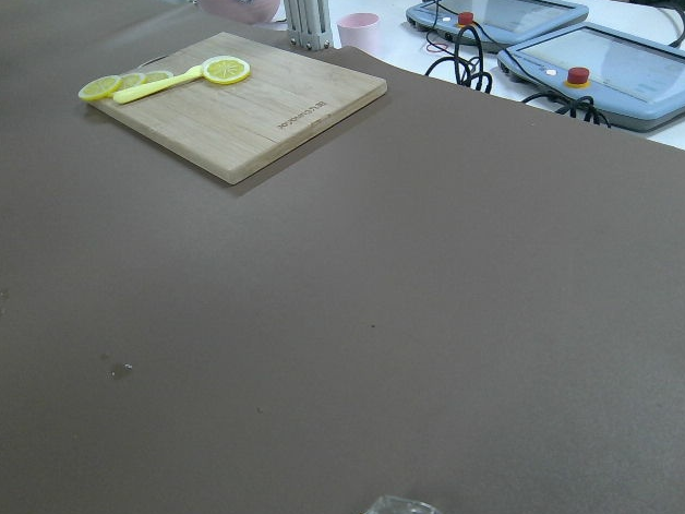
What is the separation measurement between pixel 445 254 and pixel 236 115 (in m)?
0.31

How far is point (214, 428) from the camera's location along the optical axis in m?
0.31

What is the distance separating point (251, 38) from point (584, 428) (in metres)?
0.73

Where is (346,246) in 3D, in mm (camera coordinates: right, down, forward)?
(3, -9, 418)

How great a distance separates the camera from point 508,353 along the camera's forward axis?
32.8cm

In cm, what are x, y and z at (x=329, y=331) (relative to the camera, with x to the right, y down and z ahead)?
(-0.9, 5.2, 35.4)

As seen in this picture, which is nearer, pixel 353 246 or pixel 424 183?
pixel 353 246

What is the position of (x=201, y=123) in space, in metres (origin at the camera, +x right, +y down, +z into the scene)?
(-0.158, -0.149, 0.564)

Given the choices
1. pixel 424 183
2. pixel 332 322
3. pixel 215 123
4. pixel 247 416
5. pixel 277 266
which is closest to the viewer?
pixel 247 416

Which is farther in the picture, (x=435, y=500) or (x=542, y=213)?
(x=542, y=213)

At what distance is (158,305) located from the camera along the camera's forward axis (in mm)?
388

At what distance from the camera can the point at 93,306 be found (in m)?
0.39

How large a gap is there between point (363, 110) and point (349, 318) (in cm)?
30.9

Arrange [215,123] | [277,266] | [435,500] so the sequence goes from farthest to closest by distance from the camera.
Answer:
[215,123] > [277,266] > [435,500]

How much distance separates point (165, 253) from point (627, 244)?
1.229ft

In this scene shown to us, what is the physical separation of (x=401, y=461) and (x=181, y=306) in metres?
0.20

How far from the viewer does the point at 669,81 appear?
28.07 inches

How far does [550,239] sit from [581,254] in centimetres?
2.7

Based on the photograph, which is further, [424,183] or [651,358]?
[424,183]

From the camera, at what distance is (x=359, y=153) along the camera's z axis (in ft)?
1.71

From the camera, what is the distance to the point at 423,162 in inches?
19.58

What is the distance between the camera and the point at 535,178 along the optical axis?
1.513ft

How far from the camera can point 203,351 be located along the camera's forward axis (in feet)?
1.15
